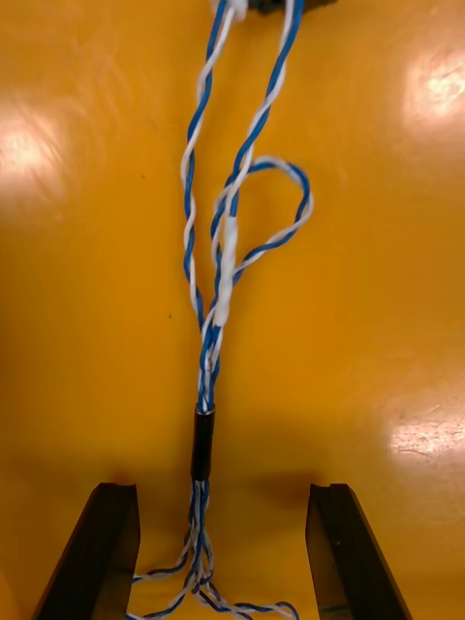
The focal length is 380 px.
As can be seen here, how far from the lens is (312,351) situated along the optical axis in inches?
3.55

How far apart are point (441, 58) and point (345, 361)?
2.50 inches

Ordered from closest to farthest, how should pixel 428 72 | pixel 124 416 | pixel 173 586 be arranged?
pixel 428 72, pixel 124 416, pixel 173 586

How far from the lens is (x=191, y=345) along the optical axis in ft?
0.29

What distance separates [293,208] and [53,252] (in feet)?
0.17

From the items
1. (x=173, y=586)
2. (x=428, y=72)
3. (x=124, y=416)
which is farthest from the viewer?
(x=173, y=586)

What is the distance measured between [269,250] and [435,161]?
37 mm

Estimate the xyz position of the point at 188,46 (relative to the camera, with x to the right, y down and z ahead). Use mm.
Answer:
(-6, -47, 67)

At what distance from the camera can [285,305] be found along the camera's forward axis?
0.09 metres

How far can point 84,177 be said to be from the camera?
0.246 feet

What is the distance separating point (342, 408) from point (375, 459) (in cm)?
2.0

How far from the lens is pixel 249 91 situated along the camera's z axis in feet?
0.23

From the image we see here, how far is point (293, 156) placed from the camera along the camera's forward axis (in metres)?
0.07

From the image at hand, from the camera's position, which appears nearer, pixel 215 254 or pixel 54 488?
pixel 215 254

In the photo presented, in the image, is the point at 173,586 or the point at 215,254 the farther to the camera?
the point at 173,586

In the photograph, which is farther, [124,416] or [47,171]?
[124,416]

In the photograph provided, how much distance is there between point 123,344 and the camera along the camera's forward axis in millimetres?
87

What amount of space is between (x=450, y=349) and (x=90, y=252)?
8.6 cm

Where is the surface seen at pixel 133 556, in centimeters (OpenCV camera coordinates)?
(-2.2, 6.0, 9.3)

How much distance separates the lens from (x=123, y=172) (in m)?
0.07

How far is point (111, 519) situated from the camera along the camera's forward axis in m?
0.09

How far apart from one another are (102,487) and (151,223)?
6.8cm

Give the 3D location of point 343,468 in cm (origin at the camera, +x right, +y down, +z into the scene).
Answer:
(3.2, 4.3, 10.3)
